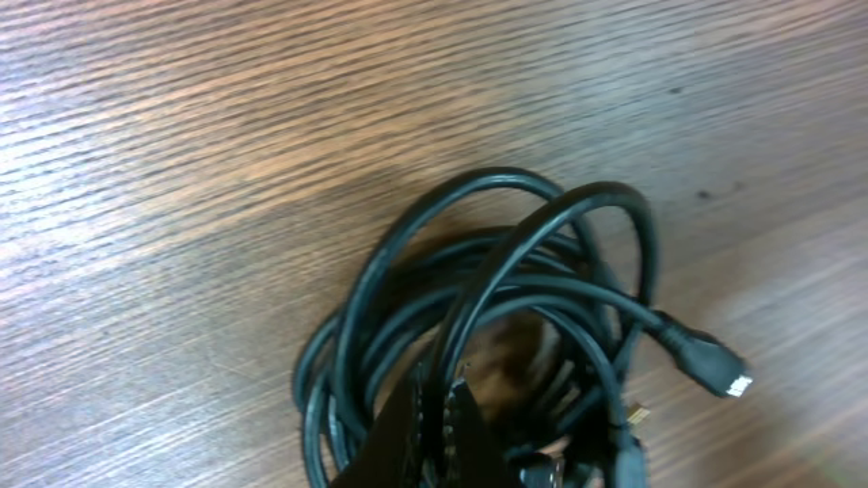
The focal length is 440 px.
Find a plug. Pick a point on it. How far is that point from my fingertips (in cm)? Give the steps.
Where the fingertips would meet: pixel (430, 401), depth ~ 9.5 cm
Plug: pixel (709, 363), depth ~ 13.2 cm
Forward = object depth - fingertip depth = 13.2 - 9.5 = 3.7 cm
Right of the fingertips ~ 8.4 cm
Down from the fingertips ~ 0.2 cm
Distance = sqrt(forward**2 + right**2 + down**2) = sqrt(3.7**2 + 8.4**2 + 0.2**2) = 9.2 cm
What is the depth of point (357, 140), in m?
0.139
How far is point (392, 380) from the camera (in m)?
0.162
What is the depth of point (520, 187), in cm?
15.0
